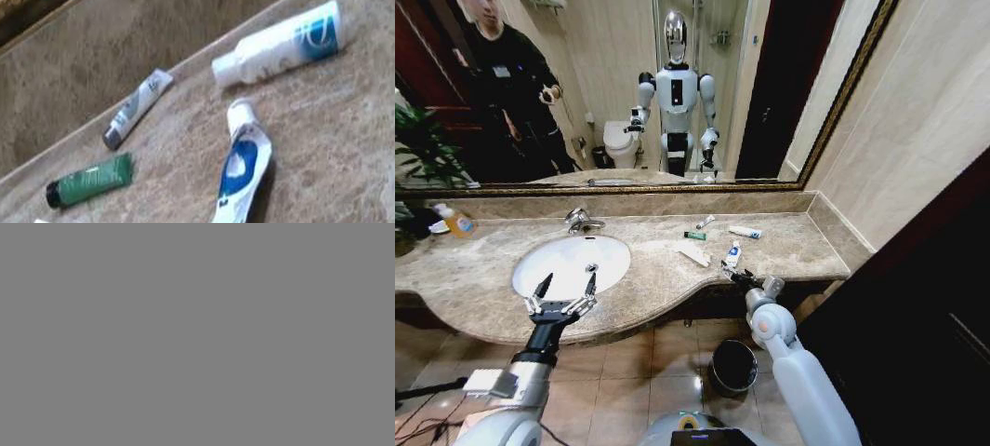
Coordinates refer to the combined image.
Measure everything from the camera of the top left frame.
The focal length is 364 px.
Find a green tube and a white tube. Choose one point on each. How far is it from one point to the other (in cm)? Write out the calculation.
Green tube: at (90, 182), depth ≈ 40.2 cm
White tube: at (276, 48), depth ≈ 37.7 cm
Gap across the image ≈ 22.7 cm
Depth gap = 40.2 − 37.7 = 2.5 cm
Distance = √(gap across the image² + depth gap²) = √(22.7² + 2.5²) = 22.8 cm
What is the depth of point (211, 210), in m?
0.312
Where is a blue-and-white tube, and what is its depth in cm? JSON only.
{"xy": [231, 194], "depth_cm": 30.3}
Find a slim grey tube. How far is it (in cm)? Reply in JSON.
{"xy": [138, 108], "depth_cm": 47.2}
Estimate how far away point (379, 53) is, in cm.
34.1
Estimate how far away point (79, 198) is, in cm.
40.7
